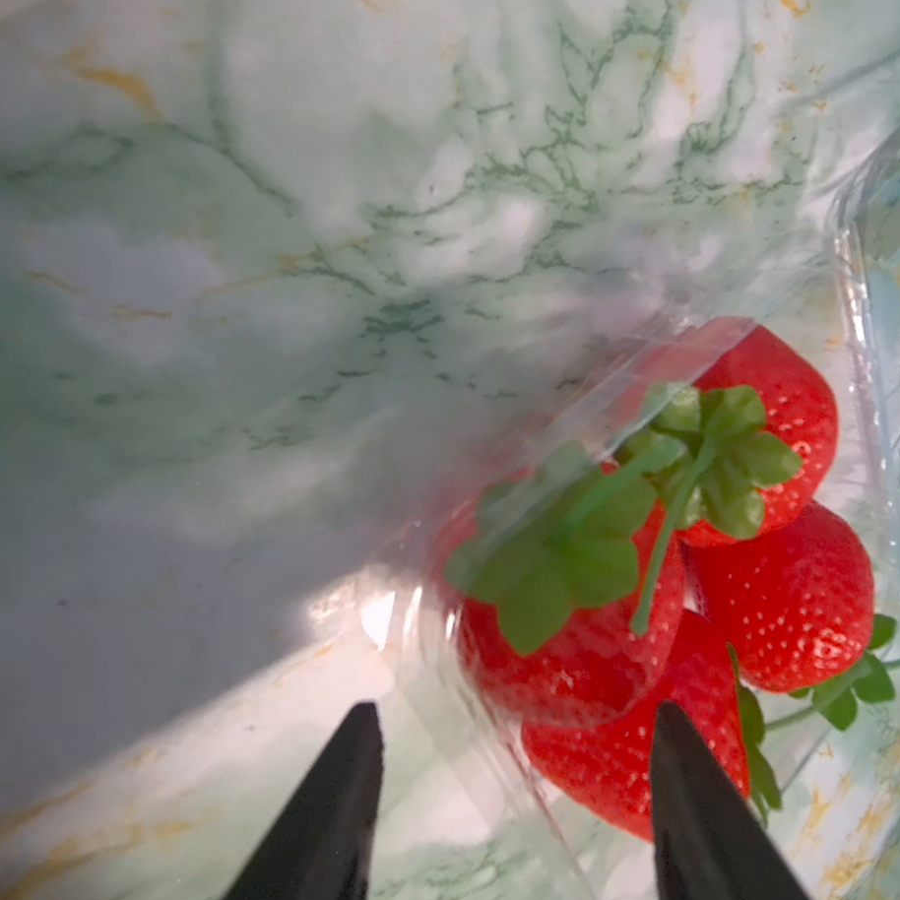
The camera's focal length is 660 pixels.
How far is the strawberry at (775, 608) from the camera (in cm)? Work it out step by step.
True size: about 3.5 cm
Opposite edges: (721, 630), (871, 571)
Size in the image = sqrt((871 - 721)^2 + (630 - 571)^2) = 161 px
Depth = focal length * true size / size in the image = 660 * 3.5 / 161 = 14.3 cm
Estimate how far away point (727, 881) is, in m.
0.065
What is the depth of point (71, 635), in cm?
9.0
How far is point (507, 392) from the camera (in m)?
0.122
